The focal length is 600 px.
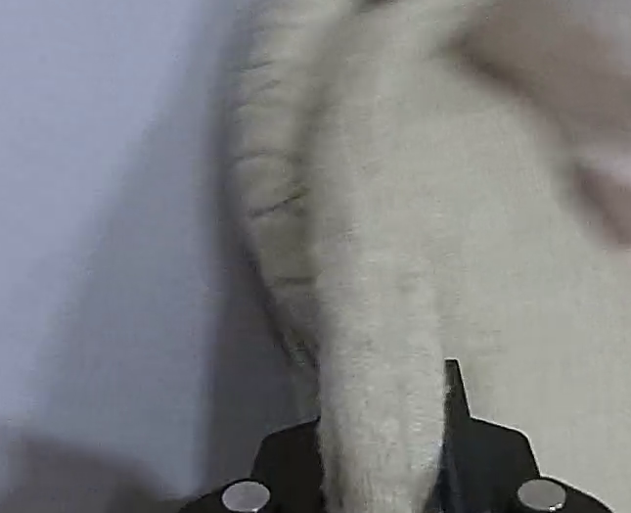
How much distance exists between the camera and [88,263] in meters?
0.117

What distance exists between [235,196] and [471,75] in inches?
5.20

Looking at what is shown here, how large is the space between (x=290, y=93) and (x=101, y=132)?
0.149 feet

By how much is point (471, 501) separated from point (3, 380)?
0.271ft

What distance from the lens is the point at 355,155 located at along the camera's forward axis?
0.114 m

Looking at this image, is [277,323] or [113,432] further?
[277,323]

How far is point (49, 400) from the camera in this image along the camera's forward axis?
103 mm

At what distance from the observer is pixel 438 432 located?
93mm

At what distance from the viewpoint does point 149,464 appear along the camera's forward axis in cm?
11.2

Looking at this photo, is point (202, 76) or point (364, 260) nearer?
point (364, 260)

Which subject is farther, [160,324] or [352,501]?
[160,324]

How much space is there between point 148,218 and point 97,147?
2.0cm

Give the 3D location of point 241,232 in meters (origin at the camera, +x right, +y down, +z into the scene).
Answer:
(-0.018, -0.006, 0.144)

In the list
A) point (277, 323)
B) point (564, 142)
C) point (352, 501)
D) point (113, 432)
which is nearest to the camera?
point (352, 501)

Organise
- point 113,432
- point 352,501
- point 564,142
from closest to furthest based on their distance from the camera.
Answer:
point 352,501 → point 113,432 → point 564,142

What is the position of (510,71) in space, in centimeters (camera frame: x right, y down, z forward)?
(8.2, -7.9, 23.9)

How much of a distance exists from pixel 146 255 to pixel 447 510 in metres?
0.080

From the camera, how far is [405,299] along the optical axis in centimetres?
10.1

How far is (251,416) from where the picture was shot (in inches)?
5.20

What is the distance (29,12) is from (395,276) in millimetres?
102

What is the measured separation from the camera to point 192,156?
14.2 centimetres

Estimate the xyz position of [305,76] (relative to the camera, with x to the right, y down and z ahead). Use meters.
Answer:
(-0.003, -0.044, 0.143)

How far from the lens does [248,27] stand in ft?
0.548
